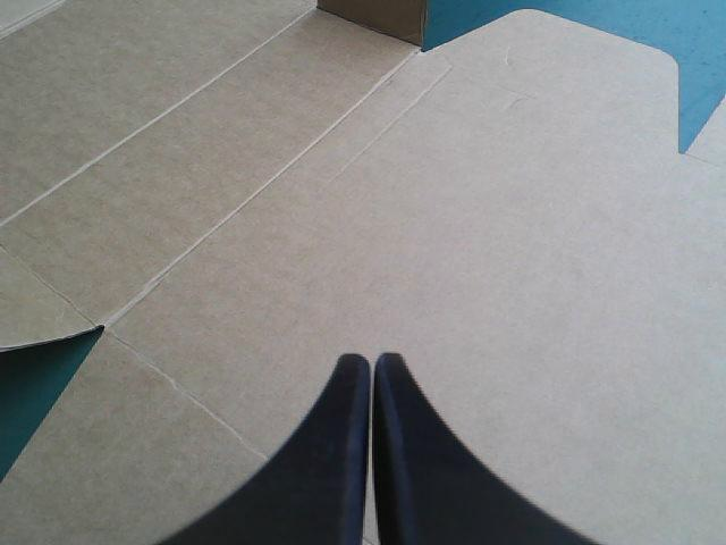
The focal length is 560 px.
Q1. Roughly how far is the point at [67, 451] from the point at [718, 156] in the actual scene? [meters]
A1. 0.37 m

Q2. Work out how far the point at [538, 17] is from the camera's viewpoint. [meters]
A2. Estimated at 0.42 m.

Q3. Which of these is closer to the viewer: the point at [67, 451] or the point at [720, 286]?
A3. It's the point at [67, 451].

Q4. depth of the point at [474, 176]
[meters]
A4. About 0.32 m from the camera.

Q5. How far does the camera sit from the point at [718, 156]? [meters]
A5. It's 0.33 m away.

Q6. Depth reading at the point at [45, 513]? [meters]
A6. I'd estimate 0.22 m.

